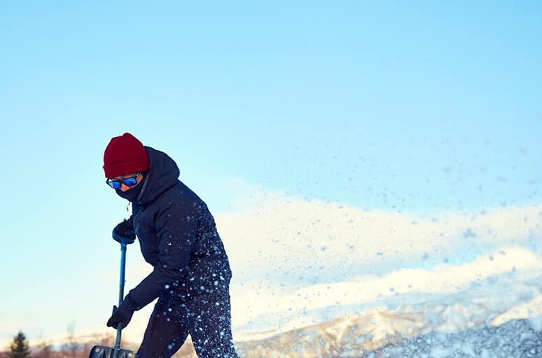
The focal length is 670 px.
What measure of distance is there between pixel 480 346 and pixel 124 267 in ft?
7.36

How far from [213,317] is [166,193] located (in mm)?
741

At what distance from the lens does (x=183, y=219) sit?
3.66 meters

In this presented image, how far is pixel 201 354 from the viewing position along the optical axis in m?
3.72

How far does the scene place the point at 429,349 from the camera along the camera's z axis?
411 cm

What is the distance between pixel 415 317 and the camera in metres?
4.47

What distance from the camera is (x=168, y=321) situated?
12.4 ft

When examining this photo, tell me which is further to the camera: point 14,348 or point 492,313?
point 14,348

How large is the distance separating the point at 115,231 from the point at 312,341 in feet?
5.04

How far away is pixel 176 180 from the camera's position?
149 inches

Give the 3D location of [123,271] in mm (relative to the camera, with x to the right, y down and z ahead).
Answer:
(-935, 590, 4206)

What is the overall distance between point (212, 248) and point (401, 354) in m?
1.43

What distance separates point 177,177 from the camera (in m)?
3.78

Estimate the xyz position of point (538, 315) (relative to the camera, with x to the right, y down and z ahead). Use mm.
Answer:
(1599, 813, 3971)

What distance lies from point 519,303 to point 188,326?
6.74 feet

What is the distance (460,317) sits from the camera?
13.7 ft

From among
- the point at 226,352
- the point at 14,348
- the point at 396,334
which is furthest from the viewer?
the point at 14,348

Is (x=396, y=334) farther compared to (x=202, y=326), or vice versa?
(x=396, y=334)

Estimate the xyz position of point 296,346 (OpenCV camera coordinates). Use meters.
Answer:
(0.17, 1.15, 4.56)

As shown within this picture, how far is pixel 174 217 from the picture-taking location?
365 centimetres

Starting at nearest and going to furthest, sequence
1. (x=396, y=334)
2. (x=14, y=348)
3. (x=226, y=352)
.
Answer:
(x=226, y=352), (x=396, y=334), (x=14, y=348)

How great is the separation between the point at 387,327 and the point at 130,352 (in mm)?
1797

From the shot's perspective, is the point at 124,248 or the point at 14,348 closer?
the point at 124,248
